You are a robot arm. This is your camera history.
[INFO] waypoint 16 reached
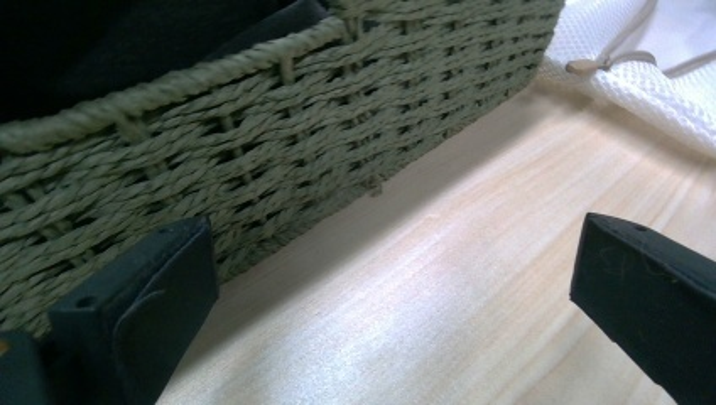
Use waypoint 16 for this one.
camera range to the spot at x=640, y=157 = 192 mm.
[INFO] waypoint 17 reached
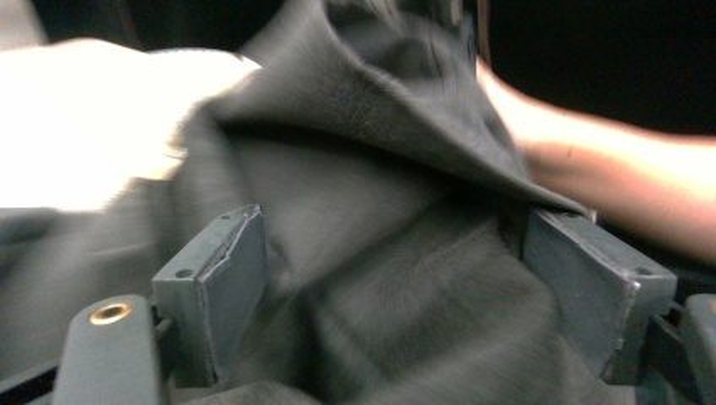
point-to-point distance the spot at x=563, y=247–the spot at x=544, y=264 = 9 mm.
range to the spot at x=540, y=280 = 90 mm.
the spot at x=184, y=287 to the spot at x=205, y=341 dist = 12 mm.
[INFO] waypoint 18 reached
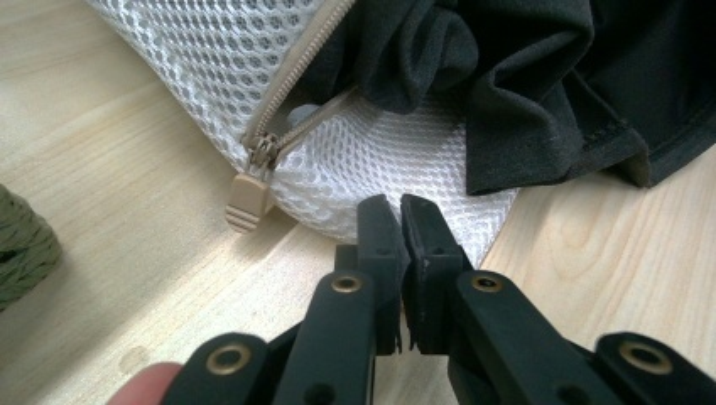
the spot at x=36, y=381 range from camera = 85 mm.
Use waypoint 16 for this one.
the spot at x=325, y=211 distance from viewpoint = 157 mm.
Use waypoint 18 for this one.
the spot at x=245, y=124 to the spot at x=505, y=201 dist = 89 mm.
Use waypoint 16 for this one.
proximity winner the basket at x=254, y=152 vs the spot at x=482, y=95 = The basket at x=254, y=152.
